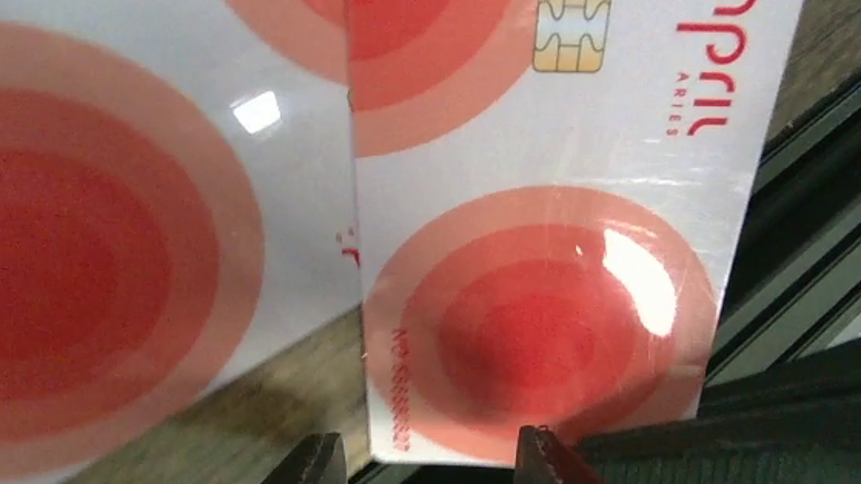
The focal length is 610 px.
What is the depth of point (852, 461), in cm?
7.8
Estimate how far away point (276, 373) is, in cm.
9.0
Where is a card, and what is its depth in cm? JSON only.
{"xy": [564, 91], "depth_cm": 7.8}
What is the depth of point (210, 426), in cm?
8.8
